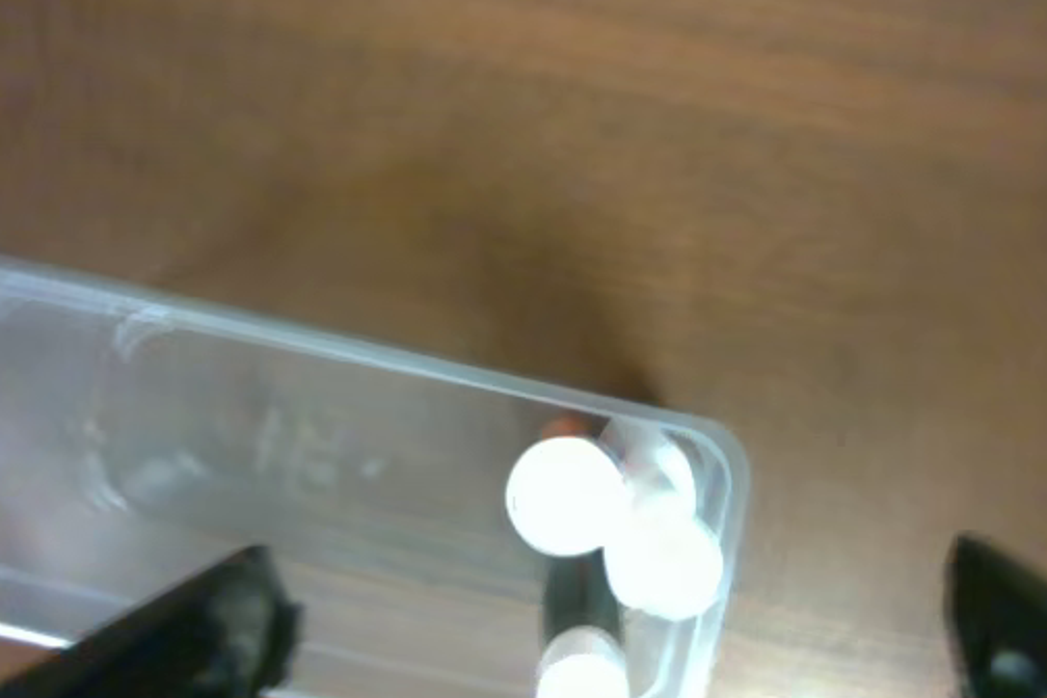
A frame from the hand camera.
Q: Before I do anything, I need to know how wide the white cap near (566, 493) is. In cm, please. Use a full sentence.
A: The real-world width of the white cap near (566, 493) is close to 3.6 centimeters.
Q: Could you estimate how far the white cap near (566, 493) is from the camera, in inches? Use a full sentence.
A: The camera is separated from the white cap near (566, 493) by 7.9 inches.
